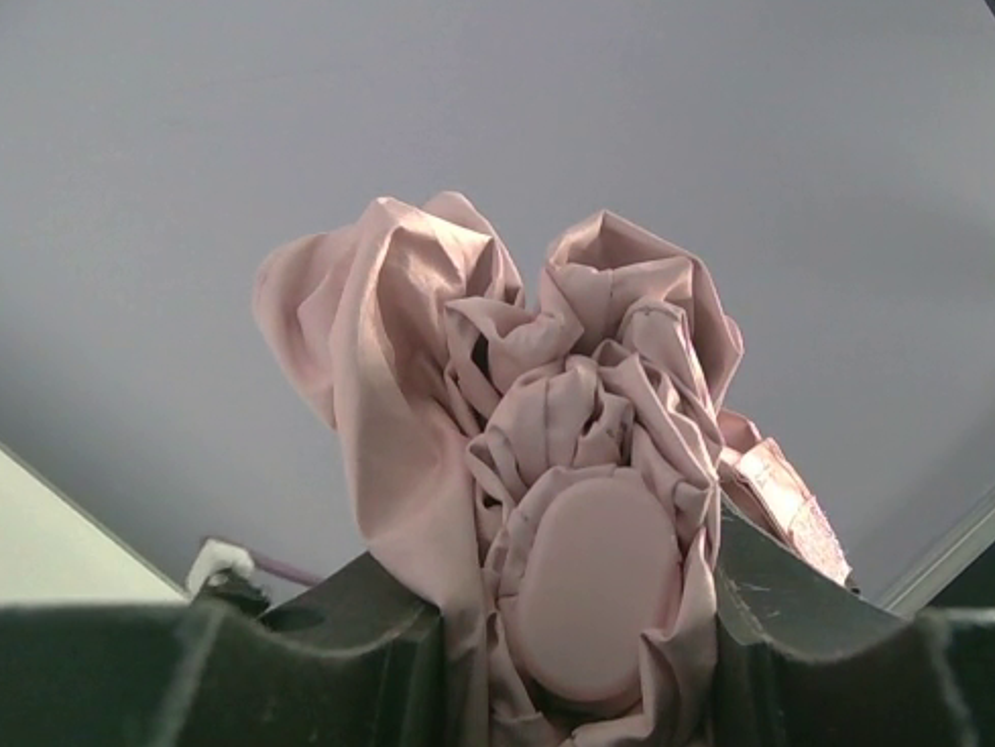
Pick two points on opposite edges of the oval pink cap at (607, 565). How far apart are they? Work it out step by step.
Actual size ~ 2.6 cm
Endpoints: (562, 696), (640, 473)
Size in pixels = sqrt((640 - 562)**2 + (696 - 473)**2) = 236 px
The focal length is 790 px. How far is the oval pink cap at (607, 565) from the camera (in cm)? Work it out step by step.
Distance from the camera = focal length * actual size / size in pixels = 790 * 2.6 / 236 = 8.7 cm
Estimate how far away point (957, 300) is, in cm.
82.0
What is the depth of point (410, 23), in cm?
68.5
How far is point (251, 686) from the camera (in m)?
0.038
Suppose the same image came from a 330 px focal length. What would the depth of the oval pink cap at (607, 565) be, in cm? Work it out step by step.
Distance from the camera = focal length * actual size / size in pixels = 330 * 2.6 / 236 = 3.6 cm
